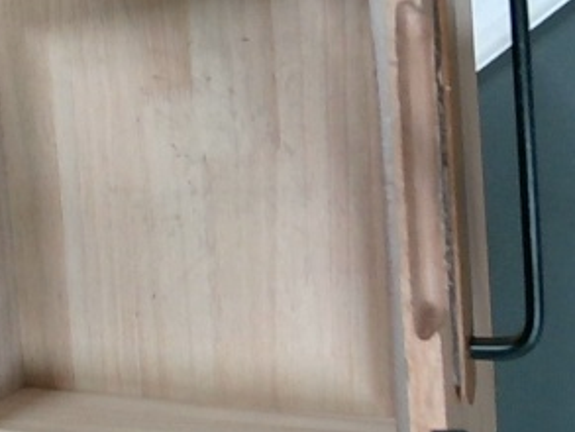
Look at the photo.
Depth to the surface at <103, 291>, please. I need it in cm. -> I'd say 46cm.
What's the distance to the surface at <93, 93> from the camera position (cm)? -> About 45cm.
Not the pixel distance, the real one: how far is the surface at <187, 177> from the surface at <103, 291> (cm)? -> I get 9cm.
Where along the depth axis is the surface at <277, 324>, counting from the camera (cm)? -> Maybe 42cm.
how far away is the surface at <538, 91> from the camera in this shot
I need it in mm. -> Around 545mm.
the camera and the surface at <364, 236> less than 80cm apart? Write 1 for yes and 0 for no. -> 1
